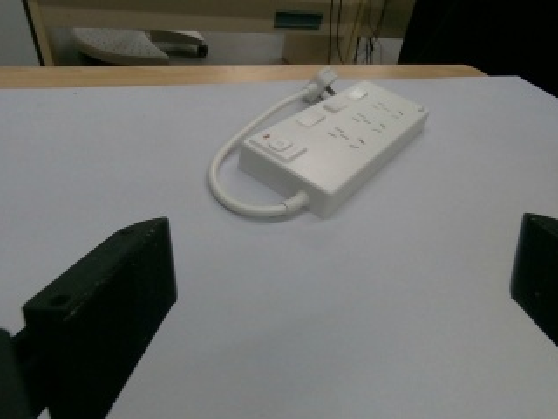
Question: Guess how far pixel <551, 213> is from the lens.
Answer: Depth: 0.332 m.

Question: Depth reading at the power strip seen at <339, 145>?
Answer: Maybe 0.314 m.

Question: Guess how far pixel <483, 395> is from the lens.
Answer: Around 0.192 m.

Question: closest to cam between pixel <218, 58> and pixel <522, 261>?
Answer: Pixel <522, 261> is nearer the lens.

